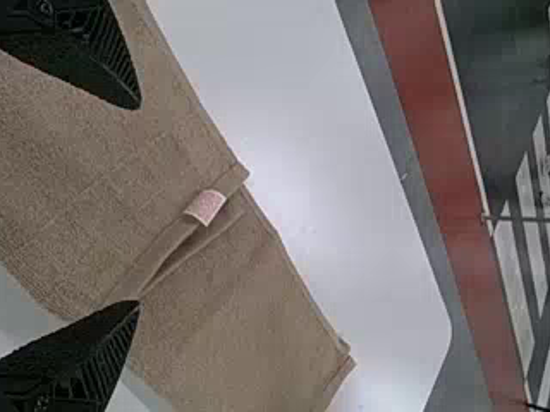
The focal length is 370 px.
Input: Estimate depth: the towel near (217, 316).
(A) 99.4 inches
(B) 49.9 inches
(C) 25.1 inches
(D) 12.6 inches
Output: D
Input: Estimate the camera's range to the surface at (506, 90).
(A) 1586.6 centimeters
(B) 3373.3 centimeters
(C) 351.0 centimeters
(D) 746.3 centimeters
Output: C
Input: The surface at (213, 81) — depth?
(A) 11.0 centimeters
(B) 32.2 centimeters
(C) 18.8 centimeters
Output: B
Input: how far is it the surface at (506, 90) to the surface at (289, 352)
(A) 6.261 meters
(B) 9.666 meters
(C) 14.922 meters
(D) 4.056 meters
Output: D
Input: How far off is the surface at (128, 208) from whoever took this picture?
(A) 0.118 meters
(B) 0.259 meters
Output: B
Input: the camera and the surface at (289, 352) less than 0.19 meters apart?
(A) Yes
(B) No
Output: B
